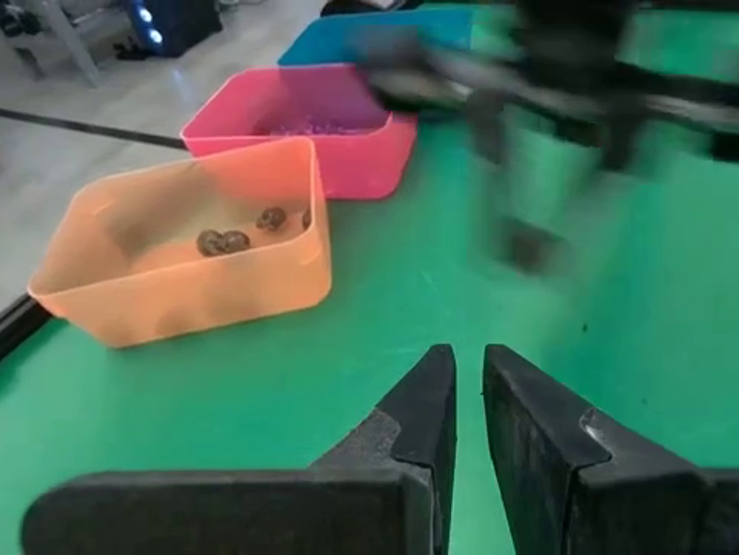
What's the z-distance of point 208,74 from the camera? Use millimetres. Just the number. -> 2623
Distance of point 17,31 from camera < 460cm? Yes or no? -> Yes.
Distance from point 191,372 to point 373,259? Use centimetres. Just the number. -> 14.7
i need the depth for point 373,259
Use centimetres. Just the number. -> 37.9
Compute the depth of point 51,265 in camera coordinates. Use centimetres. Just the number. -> 35.6
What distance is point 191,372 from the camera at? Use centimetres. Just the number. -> 34.2
